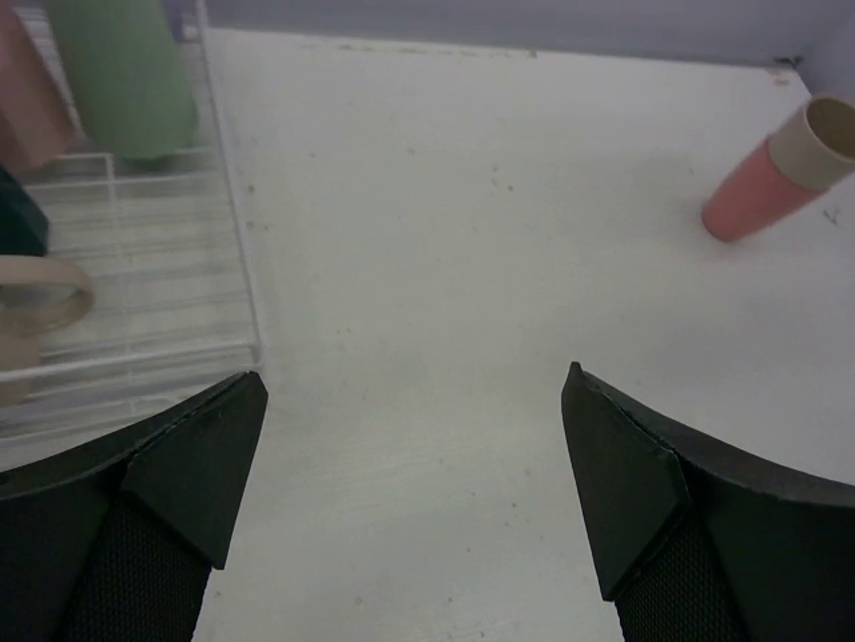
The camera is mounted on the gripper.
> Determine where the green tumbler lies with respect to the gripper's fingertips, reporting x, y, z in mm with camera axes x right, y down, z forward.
[-196, -187, 194]
